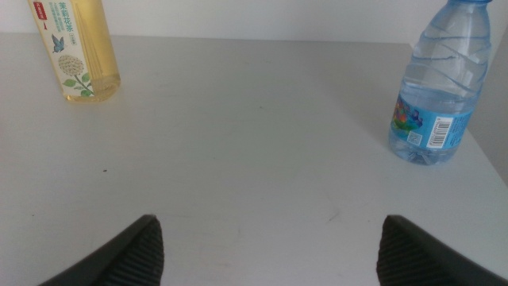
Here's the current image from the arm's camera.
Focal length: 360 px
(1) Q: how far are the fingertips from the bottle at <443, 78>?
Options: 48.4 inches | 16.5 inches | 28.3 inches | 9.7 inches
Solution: 9.7 inches
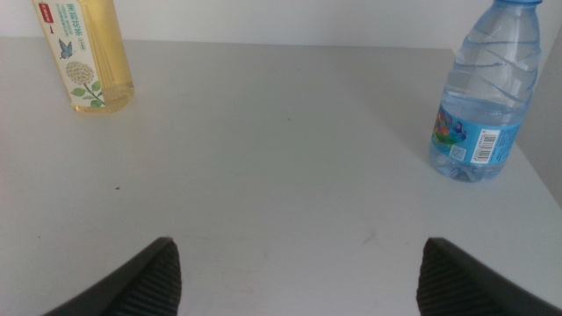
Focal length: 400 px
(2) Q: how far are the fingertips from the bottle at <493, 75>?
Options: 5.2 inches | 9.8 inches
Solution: 9.8 inches
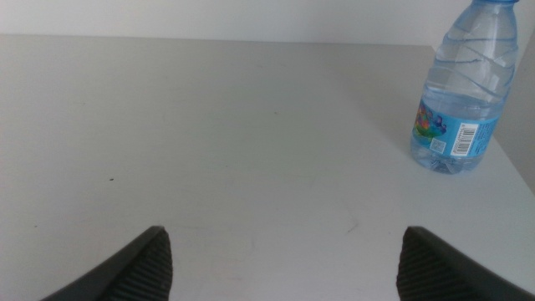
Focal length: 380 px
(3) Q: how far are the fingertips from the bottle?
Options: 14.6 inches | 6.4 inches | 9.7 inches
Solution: 9.7 inches
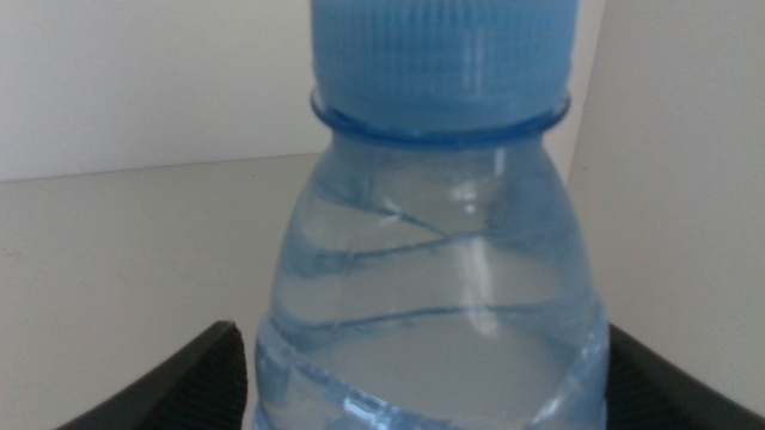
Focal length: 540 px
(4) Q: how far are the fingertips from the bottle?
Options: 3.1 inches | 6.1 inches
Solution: 6.1 inches
